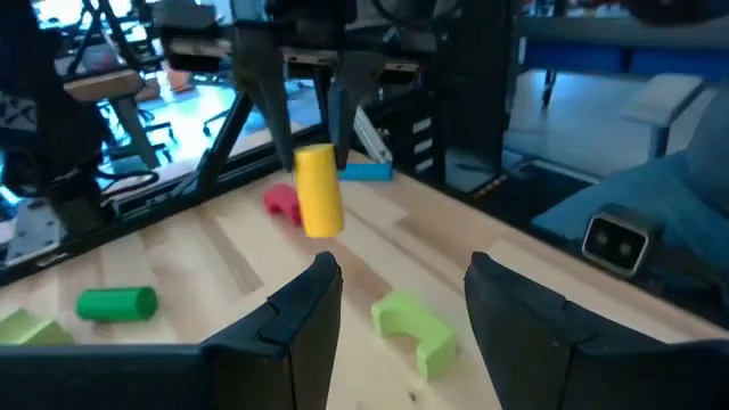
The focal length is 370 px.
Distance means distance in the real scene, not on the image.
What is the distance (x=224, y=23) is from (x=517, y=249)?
30.5 centimetres

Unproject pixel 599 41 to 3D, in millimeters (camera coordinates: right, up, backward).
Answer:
(1143, 825, -1800)

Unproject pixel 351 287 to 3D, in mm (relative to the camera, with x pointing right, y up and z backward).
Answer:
(-15, -73, -341)

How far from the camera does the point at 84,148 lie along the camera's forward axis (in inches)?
16.57

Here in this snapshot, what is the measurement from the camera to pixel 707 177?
2.079 ft

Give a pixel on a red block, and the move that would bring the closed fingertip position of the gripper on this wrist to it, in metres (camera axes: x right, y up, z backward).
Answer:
(281, 202), offset (-0.110, 0.027, -0.319)

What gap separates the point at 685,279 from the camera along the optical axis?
27.9 centimetres

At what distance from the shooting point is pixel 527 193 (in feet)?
6.010

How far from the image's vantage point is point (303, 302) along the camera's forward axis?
0.074 meters

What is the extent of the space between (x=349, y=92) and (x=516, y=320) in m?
0.204

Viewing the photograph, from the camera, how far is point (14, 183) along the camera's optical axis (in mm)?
401

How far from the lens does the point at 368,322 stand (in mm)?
305

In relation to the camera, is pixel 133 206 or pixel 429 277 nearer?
pixel 429 277

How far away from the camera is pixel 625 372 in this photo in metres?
0.048

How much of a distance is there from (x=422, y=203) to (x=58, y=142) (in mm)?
407

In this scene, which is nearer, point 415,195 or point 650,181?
point 415,195

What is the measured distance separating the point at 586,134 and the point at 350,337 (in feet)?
8.086

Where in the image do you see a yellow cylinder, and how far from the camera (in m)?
[320, 188], 0.244 m
